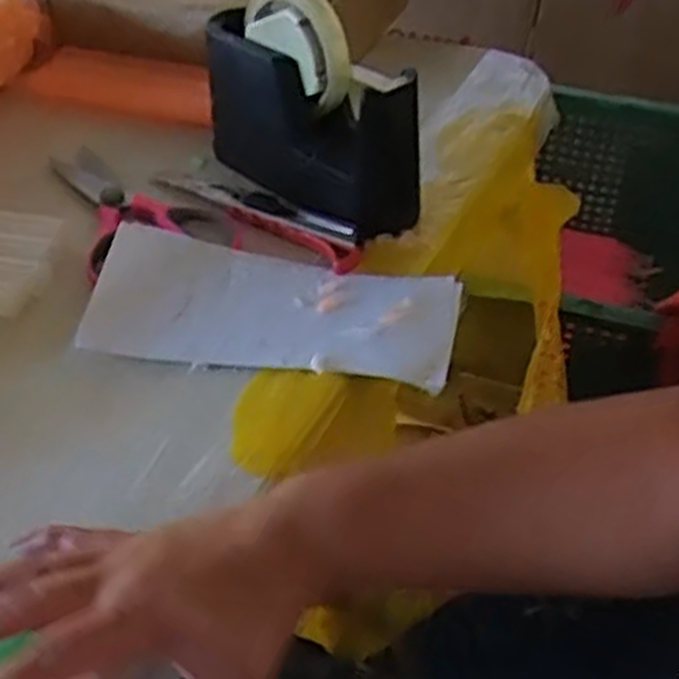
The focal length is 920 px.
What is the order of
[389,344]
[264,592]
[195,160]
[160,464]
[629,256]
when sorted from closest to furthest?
1. [264,592]
2. [160,464]
3. [389,344]
4. [195,160]
5. [629,256]

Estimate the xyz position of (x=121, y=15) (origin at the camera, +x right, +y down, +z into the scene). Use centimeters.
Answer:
(-19.0, -28.0, 80.0)

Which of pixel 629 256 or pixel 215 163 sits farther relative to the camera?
pixel 629 256

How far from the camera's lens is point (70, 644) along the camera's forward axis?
33.4cm

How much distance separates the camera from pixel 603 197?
3.642 ft

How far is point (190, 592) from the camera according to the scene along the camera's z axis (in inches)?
14.13

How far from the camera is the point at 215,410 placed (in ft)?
1.65

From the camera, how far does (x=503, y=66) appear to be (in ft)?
2.66

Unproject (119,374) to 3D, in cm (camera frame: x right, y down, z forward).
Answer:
(-12.7, 2.0, 52.4)

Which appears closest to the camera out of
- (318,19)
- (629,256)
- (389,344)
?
(389,344)

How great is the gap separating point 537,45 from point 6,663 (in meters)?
1.57

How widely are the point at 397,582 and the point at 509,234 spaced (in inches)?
16.78

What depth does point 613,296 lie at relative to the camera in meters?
1.12

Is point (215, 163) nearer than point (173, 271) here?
No

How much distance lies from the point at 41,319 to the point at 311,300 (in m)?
0.17

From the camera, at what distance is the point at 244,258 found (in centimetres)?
59.6

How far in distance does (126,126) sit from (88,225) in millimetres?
144

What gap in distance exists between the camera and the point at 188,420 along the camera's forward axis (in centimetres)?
49.3

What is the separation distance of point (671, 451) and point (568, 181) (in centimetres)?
77.8

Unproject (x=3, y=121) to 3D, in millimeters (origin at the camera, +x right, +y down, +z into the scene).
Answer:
(-281, -183, 761)

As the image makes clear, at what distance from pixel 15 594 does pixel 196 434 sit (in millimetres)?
146

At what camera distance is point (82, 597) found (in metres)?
0.36

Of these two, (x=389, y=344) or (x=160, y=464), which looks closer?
(x=160, y=464)
